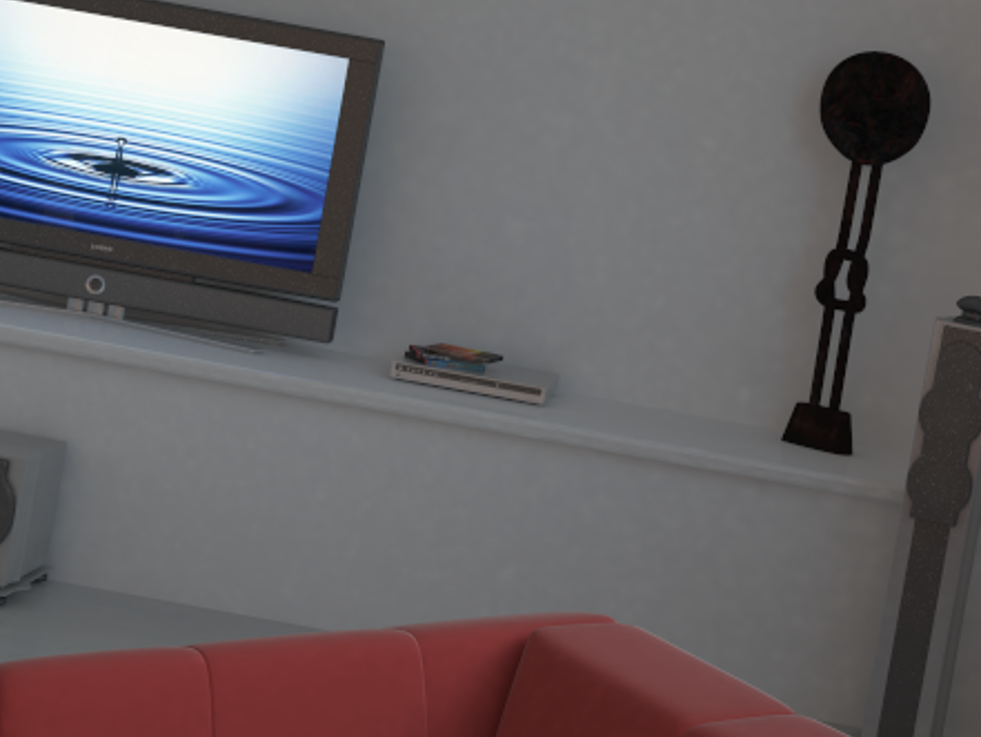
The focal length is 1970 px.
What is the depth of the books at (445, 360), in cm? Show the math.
Opposite edges: (405, 355), (487, 366)
True size ≈ 23.4 cm
Size in pixels = √((487 - 405)² + (366 - 355)²) = 83 px
Depth = focal length × true size / size in pixels = 1970 × 23.4 / 83 = 555.4 cm
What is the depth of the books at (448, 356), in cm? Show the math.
Opposite edges: (405, 353), (491, 356)
True size ≈ 24.3 cm
Size in pixels = √((491 - 405)² + (356 - 353)²) = 86 px
Depth = focal length × true size / size in pixels = 1970 × 24.3 / 86 = 556.6 cm
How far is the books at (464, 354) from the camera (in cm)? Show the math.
Opposite edges: (424, 348), (503, 360)
True size ≈ 22.7 cm
Size in pixels = √((503 - 424)² + (360 - 348)²) = 80 px
Depth = focal length × true size / size in pixels = 1970 × 22.7 / 80 = 559.0 cm
